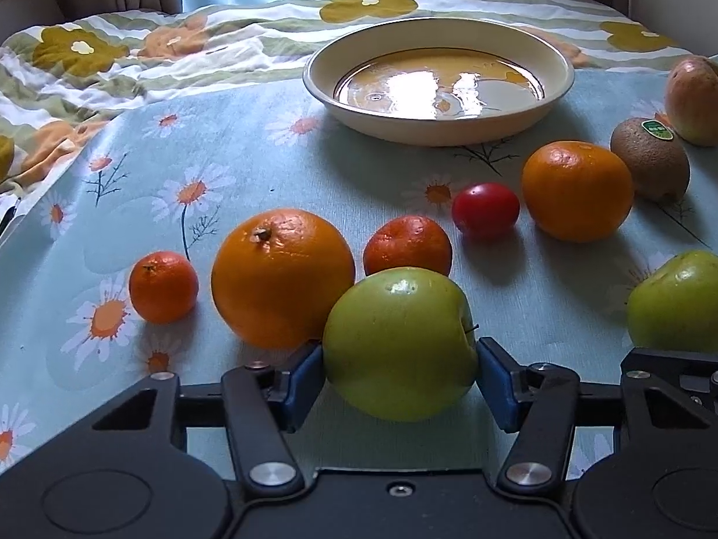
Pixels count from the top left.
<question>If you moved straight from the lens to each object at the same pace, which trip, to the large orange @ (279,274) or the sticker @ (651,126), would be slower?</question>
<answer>the sticker</answer>
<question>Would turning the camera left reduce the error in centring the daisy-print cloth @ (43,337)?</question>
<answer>yes</answer>
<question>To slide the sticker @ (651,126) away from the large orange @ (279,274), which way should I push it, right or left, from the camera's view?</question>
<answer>right</answer>
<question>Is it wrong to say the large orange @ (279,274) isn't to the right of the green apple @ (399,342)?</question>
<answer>no</answer>
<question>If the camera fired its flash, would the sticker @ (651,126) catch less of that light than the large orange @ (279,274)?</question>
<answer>yes</answer>
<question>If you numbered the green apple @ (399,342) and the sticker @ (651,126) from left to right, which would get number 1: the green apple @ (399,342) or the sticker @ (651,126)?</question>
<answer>the green apple</answer>
